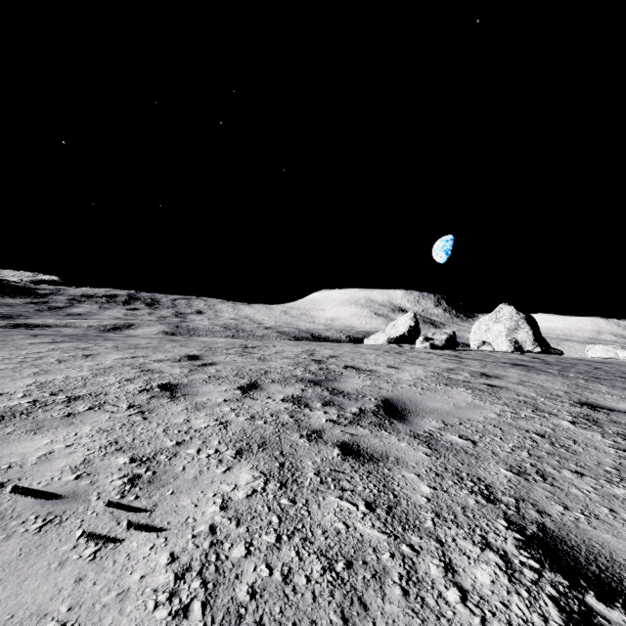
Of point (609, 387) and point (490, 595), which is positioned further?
point (609, 387)

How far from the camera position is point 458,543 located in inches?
57.0

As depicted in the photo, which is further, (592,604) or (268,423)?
(268,423)

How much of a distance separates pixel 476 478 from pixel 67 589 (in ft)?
7.12

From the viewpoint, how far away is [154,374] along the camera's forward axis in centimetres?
489

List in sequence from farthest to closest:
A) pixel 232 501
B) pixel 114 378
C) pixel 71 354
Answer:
pixel 71 354 → pixel 114 378 → pixel 232 501

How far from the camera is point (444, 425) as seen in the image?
3084 millimetres

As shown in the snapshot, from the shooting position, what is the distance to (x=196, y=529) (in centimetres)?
145

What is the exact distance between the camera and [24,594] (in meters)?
1.10

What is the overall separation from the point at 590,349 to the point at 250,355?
28662 millimetres

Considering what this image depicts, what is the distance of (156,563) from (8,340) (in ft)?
38.4

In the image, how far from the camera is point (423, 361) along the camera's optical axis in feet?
30.2

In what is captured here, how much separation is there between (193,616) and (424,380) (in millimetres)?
5186

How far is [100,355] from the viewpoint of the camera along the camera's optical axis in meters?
6.93

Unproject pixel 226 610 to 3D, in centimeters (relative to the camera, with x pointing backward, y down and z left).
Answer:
(-108, 102, 30)

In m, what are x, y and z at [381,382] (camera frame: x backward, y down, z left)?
(-5.28, 1.18, -1.16)

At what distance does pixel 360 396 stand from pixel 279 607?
3191mm

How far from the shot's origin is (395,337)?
37906mm

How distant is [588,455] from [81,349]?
32.1 ft

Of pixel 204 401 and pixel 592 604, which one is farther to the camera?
pixel 204 401

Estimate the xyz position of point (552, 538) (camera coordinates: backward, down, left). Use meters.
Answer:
(-1.51, 1.09, -1.16)

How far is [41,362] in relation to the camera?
566 centimetres

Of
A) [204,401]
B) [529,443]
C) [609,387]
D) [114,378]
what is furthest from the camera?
[609,387]
